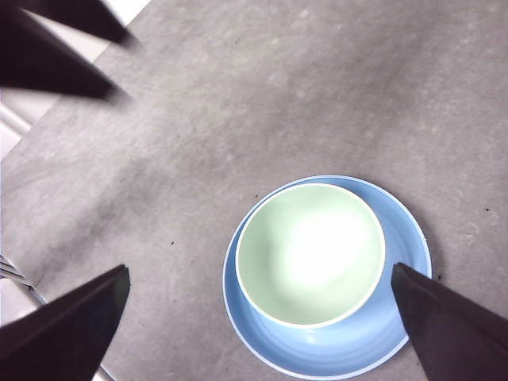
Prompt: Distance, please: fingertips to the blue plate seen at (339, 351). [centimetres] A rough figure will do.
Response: roughly 24cm

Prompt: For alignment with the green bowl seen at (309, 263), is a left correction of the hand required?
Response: no

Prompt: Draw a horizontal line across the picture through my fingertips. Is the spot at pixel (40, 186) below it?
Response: no

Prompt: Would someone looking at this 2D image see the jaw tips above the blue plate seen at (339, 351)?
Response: yes

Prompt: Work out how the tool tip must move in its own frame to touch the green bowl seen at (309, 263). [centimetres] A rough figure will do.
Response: right: 5cm; down: 13cm; forward: 21cm

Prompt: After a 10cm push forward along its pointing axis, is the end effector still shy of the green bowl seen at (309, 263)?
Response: yes

